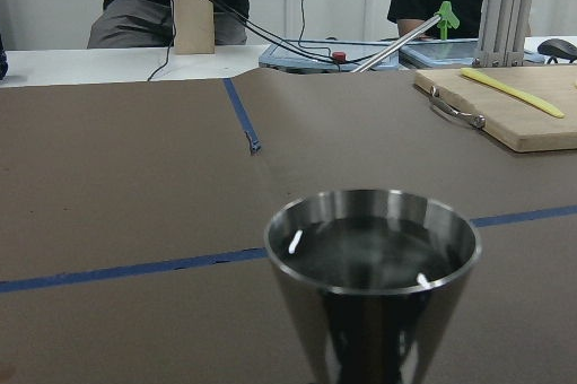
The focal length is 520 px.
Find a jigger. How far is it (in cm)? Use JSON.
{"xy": [372, 264], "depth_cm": 13.6}
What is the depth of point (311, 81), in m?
0.679
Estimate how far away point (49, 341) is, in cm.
24.9
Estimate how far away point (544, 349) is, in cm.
25.4
